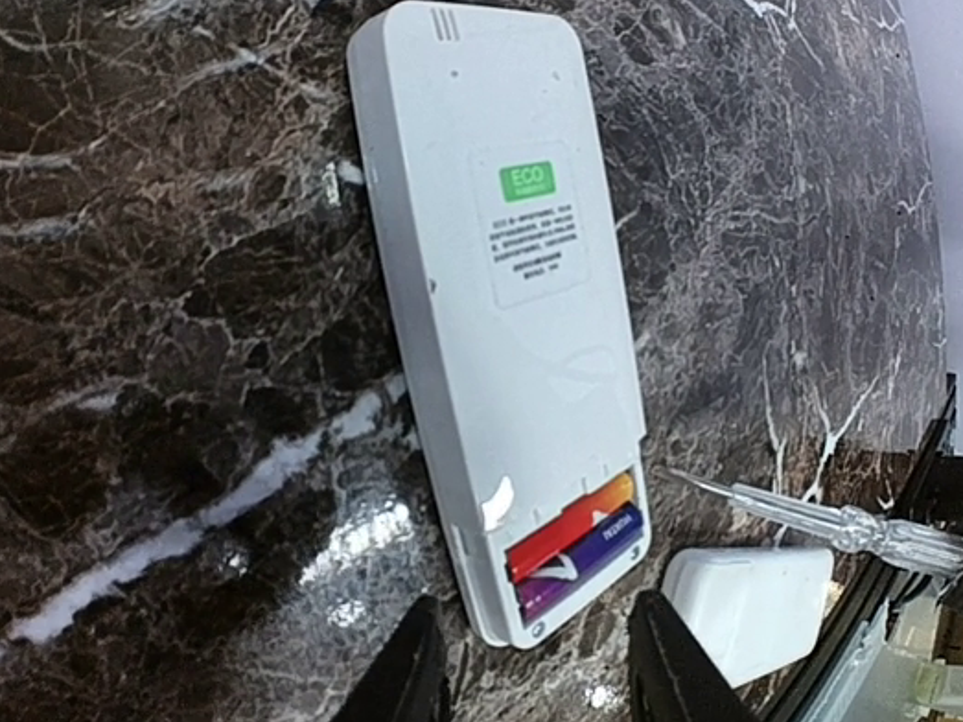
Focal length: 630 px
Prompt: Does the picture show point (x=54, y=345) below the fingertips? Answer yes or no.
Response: No.

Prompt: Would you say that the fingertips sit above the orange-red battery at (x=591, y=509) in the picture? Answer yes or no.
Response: No.

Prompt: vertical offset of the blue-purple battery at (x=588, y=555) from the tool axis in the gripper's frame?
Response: Down 2.6 centimeters.

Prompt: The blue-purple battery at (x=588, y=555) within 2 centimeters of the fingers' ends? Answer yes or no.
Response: No.

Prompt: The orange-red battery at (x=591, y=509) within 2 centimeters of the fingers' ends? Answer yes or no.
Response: No.

